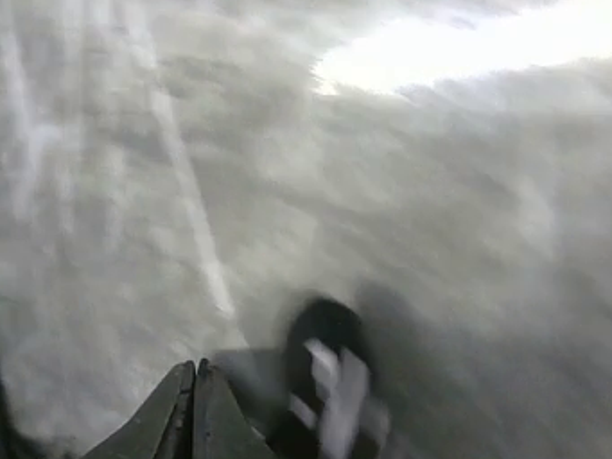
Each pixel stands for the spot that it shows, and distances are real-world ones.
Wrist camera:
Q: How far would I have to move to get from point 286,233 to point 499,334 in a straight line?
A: 4.0 centimeters
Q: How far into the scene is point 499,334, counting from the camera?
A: 10.6 centimeters
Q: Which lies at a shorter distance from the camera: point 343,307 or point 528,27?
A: point 528,27
